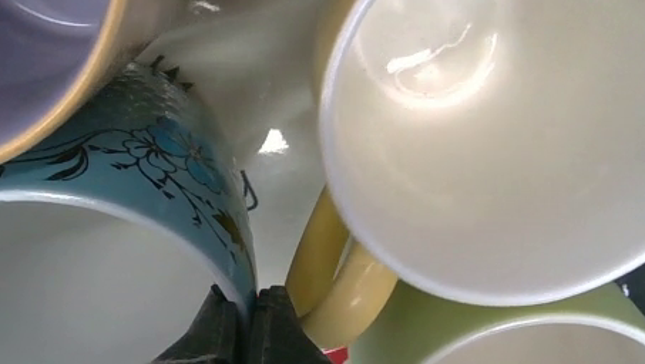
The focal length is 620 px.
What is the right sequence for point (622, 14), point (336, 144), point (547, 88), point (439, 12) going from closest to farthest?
1. point (336, 144)
2. point (622, 14)
3. point (547, 88)
4. point (439, 12)

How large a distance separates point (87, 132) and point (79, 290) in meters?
0.060

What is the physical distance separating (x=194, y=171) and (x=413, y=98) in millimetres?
103

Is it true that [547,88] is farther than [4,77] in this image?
Yes

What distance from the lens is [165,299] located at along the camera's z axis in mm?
174

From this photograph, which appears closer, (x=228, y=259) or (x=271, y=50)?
(x=228, y=259)

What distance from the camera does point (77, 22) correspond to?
20.0cm

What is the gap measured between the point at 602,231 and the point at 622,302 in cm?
2.2

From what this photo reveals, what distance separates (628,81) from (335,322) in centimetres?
8.4

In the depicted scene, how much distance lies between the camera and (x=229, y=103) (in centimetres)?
21.6

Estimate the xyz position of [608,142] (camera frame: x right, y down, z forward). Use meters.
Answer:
(0.065, -0.009, 0.146)

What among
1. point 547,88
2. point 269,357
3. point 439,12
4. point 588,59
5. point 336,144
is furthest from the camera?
point 439,12

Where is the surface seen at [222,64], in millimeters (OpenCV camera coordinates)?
(-34, -40, 211)

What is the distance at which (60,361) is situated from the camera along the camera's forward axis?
0.160 metres

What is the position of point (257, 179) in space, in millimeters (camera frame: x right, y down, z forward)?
(-25, -1, 228)

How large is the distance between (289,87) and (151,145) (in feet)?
0.285

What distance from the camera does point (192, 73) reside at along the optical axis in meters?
0.211

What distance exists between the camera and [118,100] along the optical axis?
0.152 meters

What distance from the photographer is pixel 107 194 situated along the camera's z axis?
112mm

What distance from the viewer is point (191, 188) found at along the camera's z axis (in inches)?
5.21

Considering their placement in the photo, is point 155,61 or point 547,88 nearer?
point 547,88

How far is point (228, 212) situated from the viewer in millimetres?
140

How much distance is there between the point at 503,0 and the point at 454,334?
11.8 centimetres
